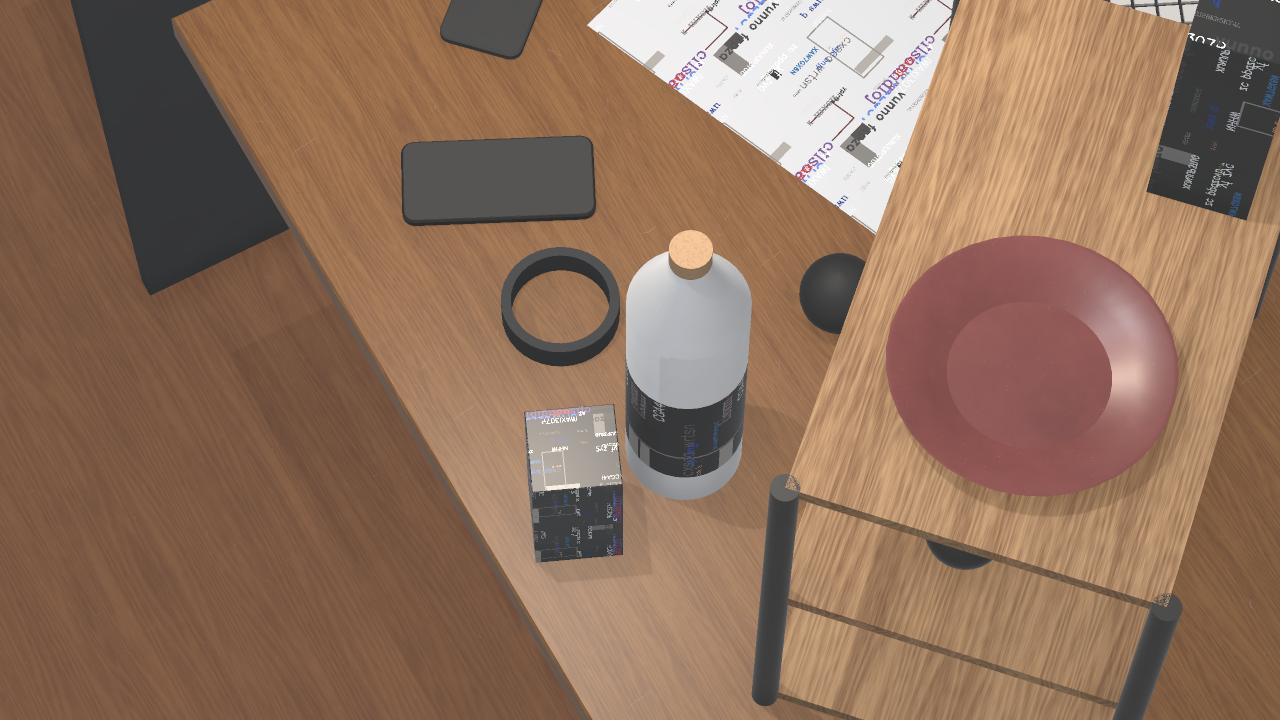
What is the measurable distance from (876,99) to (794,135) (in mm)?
74

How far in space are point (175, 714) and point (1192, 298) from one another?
1.507m

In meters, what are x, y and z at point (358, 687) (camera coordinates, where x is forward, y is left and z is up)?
(3.542, 0.282, -0.328)

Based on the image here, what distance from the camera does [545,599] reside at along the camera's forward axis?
8.595 feet

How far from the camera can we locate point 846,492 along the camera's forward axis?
7.436 ft

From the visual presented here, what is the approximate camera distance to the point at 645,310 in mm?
2446

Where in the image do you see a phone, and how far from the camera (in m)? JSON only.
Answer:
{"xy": [498, 180], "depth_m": 2.772}

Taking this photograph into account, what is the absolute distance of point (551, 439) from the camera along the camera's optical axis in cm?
254.1

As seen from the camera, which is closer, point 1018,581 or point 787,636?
point 1018,581

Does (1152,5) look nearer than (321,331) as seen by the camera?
Yes

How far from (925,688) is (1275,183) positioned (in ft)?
1.531

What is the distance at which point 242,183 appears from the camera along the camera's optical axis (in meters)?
3.652

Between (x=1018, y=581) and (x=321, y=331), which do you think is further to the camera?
(x=321, y=331)

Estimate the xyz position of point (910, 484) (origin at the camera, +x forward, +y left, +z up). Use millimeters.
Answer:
(2269, -173, -80)

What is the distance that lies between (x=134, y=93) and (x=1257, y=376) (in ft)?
3.998

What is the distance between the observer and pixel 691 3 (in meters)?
2.857

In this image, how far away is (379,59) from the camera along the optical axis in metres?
2.831

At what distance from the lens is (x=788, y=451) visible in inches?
105.34
